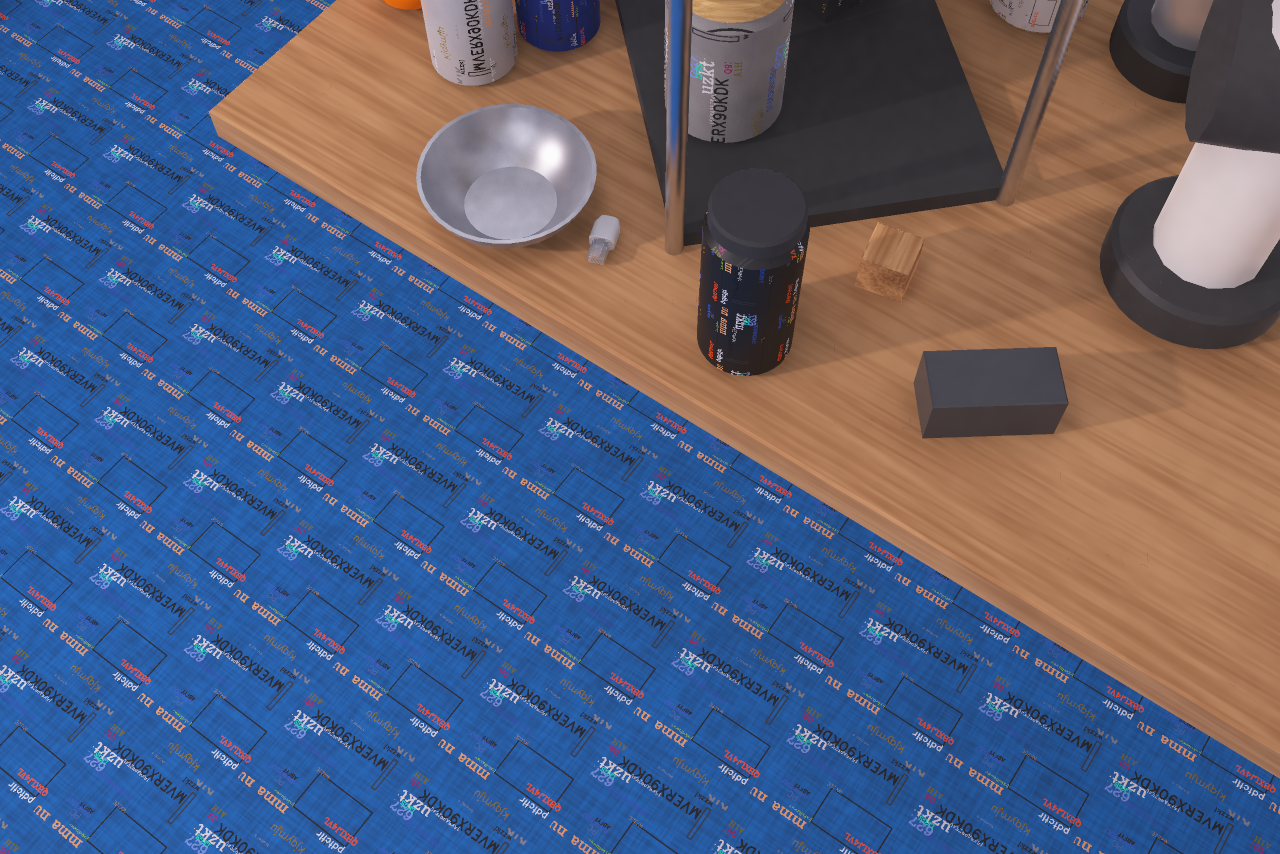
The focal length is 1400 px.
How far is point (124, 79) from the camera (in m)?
2.18
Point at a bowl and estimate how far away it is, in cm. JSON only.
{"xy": [506, 175], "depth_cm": 98.6}
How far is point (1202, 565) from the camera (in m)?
0.84
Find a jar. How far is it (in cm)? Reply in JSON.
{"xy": [751, 270], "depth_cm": 80.1}
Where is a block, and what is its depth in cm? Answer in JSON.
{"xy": [990, 392], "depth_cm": 85.3}
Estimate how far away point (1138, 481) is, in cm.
86.6
